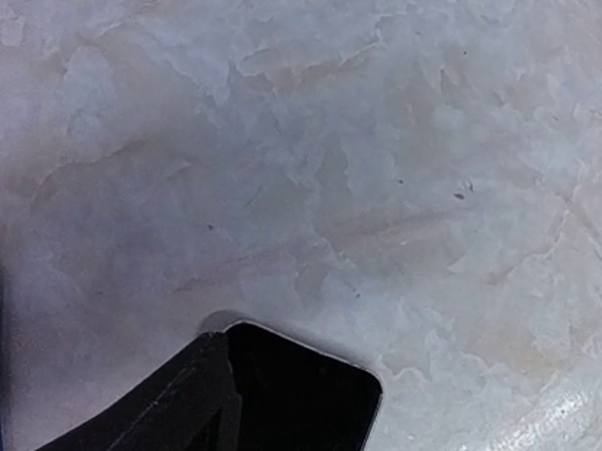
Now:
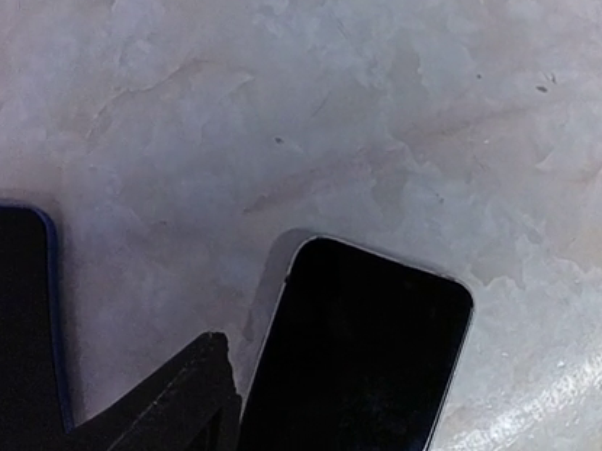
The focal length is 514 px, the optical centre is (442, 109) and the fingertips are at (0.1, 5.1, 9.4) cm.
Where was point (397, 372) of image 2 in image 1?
[310, 449]
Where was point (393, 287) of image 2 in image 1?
[309, 372]
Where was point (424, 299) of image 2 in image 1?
[337, 383]
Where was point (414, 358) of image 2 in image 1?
[325, 438]
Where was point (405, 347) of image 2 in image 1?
[318, 427]
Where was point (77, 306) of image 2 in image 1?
[13, 361]
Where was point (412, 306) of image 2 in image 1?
[326, 391]
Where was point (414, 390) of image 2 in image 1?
out of view
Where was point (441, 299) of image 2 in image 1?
[353, 384]
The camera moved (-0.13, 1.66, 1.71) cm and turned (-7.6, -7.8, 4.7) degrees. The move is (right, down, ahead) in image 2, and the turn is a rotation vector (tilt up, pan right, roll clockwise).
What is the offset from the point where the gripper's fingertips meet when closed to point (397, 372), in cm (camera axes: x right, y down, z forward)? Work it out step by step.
Match in image 1: (310, 449)
Lens distortion: too large to triangulate
Depth by eye ~ 17.2 cm
Right of the camera ~ -1.7 cm
Down from the camera ~ 9.7 cm
Offset = (right, down, depth) - fingertips = (-1.7, 9.7, 17.2) - (0.1, 5.1, 9.4) = (-1.8, 4.6, 7.8) cm
Between the fingers? no
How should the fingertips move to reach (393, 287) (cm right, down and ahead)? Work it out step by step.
Match in image 1: (309, 372)
Lens distortion: too large to triangulate
Depth by eye ~ 18.1 cm
Right of the camera ~ -1.8 cm
Down from the camera ~ 6.6 cm
Offset = (right, down, depth) - fingertips = (-1.8, 6.6, 18.1) - (0.1, 5.1, 9.4) = (-1.9, 1.5, 8.7) cm
Between the fingers? no
